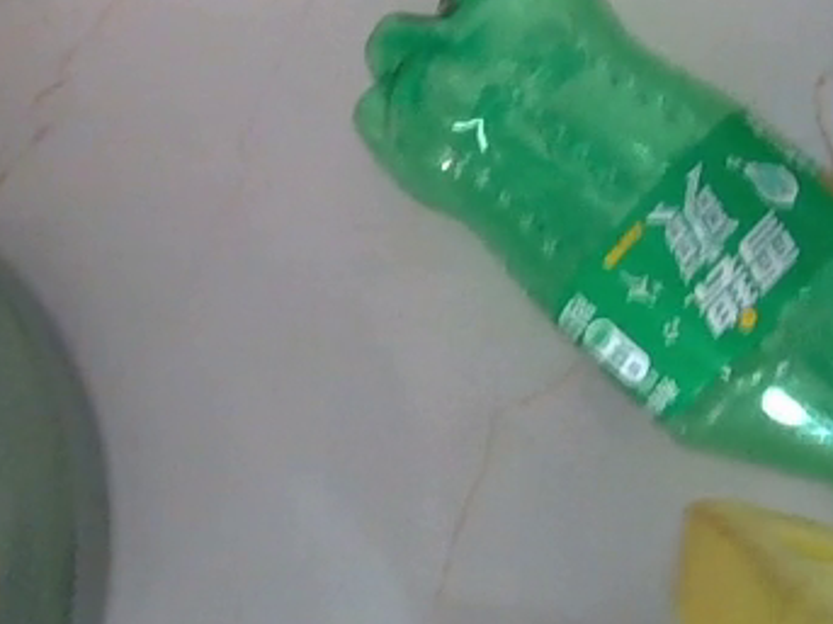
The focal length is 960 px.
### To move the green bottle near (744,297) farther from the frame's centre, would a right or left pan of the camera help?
left

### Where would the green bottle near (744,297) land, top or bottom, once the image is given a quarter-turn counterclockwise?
top

